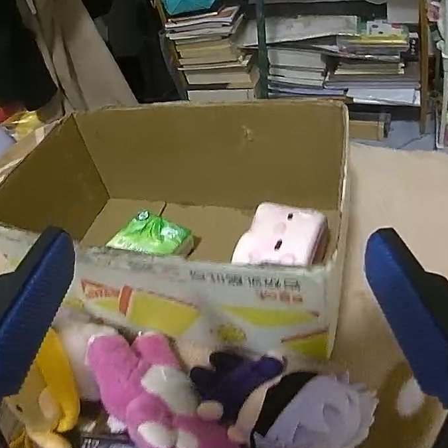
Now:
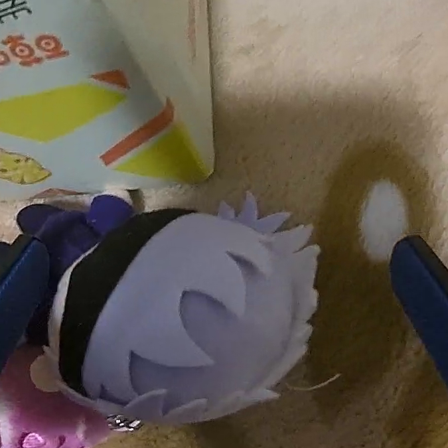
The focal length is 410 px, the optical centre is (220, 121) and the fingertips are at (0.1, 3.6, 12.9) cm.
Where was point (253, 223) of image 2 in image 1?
[348, 385]
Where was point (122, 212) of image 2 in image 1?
[279, 367]
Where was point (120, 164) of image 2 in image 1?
[288, 344]
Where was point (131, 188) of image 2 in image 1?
[284, 355]
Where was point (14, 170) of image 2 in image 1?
[225, 333]
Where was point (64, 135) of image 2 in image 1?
[269, 326]
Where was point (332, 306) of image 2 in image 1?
[379, 425]
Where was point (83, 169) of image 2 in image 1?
[265, 342]
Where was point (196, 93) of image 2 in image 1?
[334, 317]
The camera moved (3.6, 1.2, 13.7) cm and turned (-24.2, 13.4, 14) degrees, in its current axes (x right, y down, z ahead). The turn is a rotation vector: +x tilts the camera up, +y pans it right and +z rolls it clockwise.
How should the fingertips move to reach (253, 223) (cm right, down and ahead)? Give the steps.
Same point in image 1: (348, 385)
Lens distortion: too large to triangulate
Estimated depth ≈ 13.0 cm
Right of the camera = (x − centre x) × depth ÷ focal length = (253 − 220) × 13.0 ÷ 410 = 1.0 cm
Down from the camera = (y − centre y) × depth ÷ focal length = (223 − 121) × 13.0 ÷ 410 = 3.2 cm
From the fingertips = (right, down, depth) − fingertips = (1.0, 3.2, 13.0) − (0.1, 3.6, 12.9) = (0.9, -0.4, 0.1) cm
Between the fingers? yes
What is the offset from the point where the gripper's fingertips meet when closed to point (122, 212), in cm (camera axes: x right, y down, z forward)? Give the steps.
Same point in image 1: (279, 367)
Lens distortion: too large to triangulate
Estimated depth ≈ 13.4 cm
Right of the camera ≈ -3.3 cm
Down from the camera ≈ 3.1 cm
From the fingertips = (right, down, depth) − fingertips = (-3.3, 3.1, 13.4) − (0.1, 3.6, 12.9) = (-3.4, -0.5, 0.5) cm
Between the fingers? maybe
